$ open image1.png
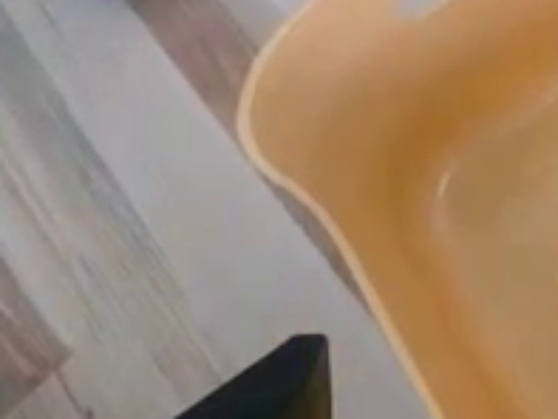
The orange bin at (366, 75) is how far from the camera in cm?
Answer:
24.5 centimeters
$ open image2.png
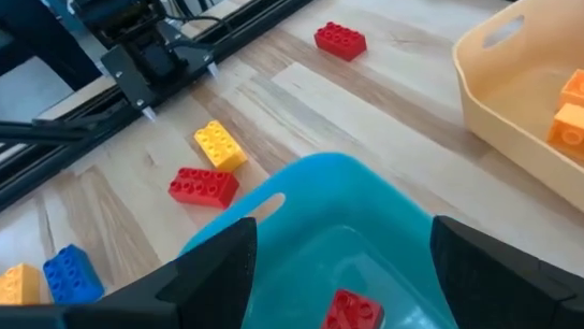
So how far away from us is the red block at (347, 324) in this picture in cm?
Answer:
22.1 centimeters
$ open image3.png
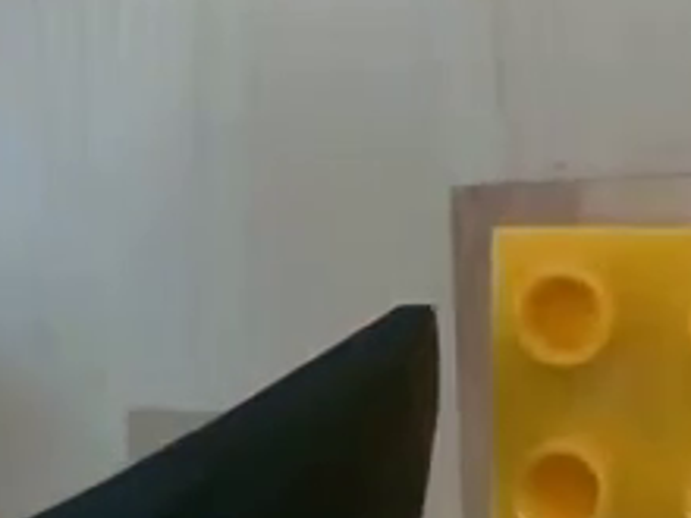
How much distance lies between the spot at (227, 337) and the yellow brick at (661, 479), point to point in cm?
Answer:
5.5 centimeters
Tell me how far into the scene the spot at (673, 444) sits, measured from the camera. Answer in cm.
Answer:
7.8 centimeters
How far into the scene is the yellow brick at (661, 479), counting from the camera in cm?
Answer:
7.9 centimeters
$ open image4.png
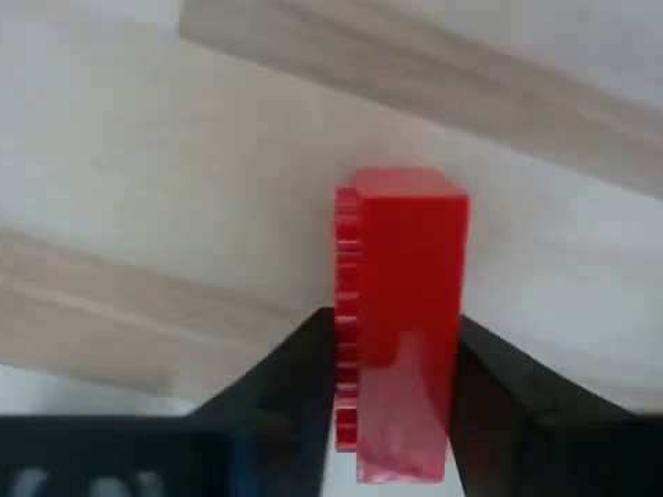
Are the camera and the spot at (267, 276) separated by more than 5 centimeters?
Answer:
yep
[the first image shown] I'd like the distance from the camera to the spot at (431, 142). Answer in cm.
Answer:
27.3 centimeters
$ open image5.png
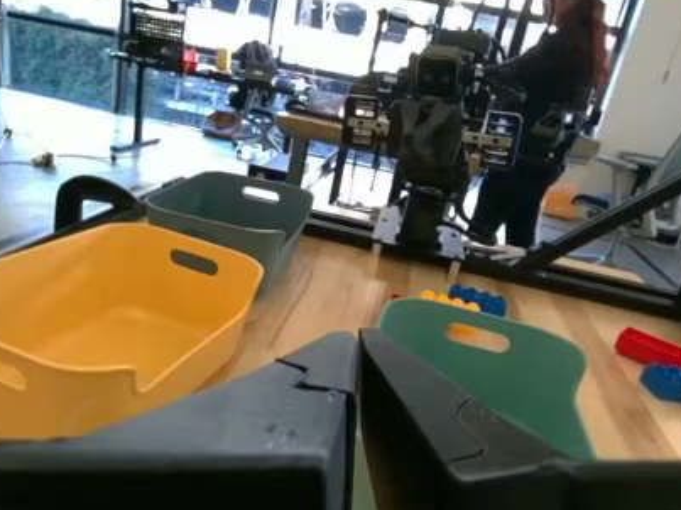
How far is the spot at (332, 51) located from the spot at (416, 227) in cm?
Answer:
337.9 centimeters
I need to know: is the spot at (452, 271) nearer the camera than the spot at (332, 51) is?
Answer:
yep
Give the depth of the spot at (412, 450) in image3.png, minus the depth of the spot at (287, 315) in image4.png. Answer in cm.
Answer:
-2.6 centimeters
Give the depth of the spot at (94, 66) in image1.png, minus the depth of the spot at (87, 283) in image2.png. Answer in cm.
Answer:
6.2 centimeters
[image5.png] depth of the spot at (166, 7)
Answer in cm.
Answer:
359.9 centimeters
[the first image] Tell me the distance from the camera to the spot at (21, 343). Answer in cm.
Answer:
34.7 centimeters
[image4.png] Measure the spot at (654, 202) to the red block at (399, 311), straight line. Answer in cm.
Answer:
8.3 centimeters
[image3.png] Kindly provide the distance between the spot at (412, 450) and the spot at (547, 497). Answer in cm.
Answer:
1.7 centimeters
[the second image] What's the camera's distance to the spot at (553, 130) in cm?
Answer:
25.9 centimeters
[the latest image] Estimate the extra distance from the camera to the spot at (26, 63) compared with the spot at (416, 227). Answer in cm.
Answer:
333.1 centimeters
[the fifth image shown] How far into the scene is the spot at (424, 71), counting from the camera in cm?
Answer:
58.0 centimeters
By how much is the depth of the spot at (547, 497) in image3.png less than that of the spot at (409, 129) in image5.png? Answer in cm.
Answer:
48.3 centimeters
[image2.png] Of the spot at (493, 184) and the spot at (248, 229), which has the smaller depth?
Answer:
the spot at (248, 229)
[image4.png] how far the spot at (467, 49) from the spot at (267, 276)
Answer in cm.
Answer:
7.4 centimeters
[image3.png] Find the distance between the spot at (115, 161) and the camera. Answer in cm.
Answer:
12.3 centimeters
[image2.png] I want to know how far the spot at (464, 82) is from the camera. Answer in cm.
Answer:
25.8 centimeters
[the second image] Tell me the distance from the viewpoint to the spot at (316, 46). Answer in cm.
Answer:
46.9 centimeters
